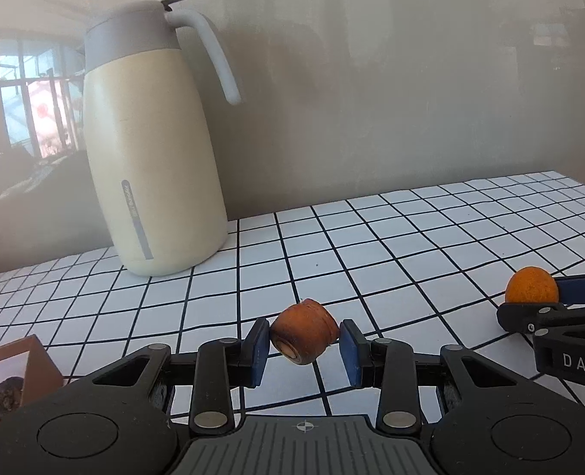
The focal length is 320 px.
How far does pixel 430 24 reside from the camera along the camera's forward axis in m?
0.356

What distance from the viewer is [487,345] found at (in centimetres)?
17.4

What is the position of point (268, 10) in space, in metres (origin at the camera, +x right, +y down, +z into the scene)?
(-0.033, -0.287, 0.333)

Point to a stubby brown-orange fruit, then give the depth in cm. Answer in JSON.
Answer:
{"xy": [304, 331], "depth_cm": 14.0}

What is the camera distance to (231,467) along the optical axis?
0.150 feet

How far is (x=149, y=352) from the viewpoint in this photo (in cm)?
9.0

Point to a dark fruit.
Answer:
(7, 396)

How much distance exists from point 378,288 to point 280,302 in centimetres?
7.9

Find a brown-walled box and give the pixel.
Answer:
(37, 365)

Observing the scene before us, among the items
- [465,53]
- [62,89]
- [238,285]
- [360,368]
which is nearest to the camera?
[360,368]

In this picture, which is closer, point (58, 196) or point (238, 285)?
point (238, 285)

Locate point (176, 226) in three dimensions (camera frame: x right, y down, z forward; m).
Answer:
(-0.109, -0.011, 0.291)

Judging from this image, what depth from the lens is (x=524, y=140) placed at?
0.446 metres

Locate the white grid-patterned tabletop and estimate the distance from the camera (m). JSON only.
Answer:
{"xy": [392, 245], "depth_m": 0.304}

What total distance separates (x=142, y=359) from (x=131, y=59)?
0.260 m

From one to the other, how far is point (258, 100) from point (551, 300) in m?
0.375

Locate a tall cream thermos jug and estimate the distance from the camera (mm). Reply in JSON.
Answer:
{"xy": [151, 146], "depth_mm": 258}

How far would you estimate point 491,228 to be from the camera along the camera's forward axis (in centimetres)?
30.6

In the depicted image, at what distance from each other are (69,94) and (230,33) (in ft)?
0.773

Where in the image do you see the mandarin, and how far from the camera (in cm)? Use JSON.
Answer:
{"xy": [532, 286], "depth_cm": 15.6}

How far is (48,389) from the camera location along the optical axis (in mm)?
154

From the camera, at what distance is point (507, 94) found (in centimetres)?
40.8

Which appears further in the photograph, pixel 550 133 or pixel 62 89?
pixel 550 133
